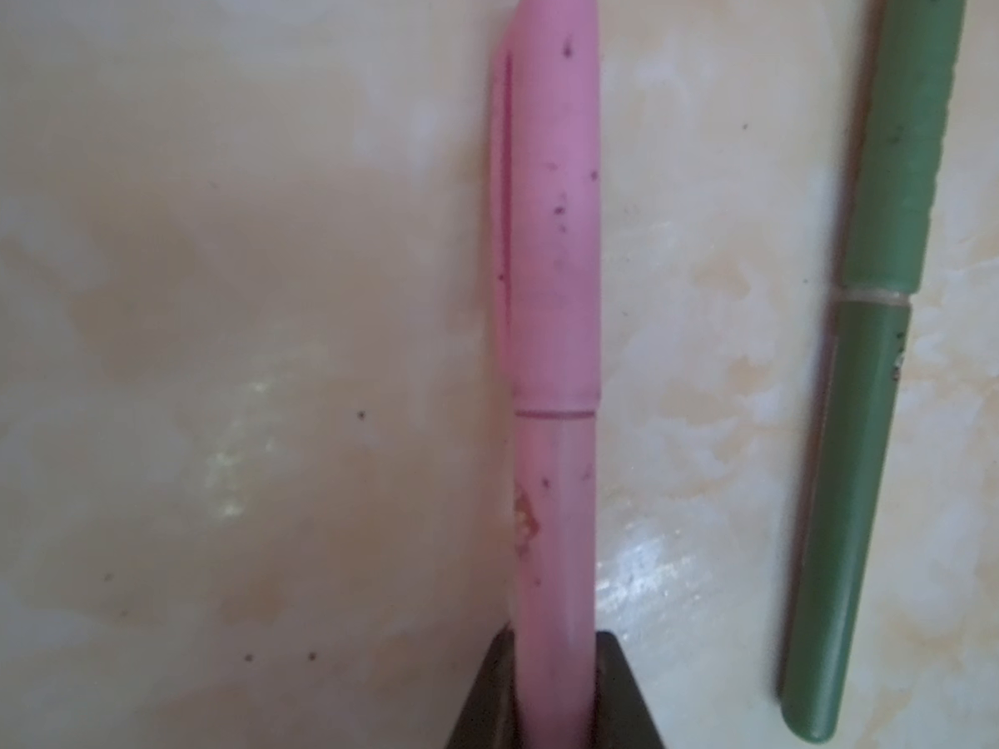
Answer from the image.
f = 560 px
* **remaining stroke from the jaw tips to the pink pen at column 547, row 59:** 2.4 cm
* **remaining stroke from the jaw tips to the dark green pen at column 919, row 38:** 4.9 cm
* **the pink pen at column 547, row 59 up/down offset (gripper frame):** up by 8.5 cm
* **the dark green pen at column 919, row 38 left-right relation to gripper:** right
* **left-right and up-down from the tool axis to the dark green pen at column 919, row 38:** right by 6.6 cm and up by 8.7 cm
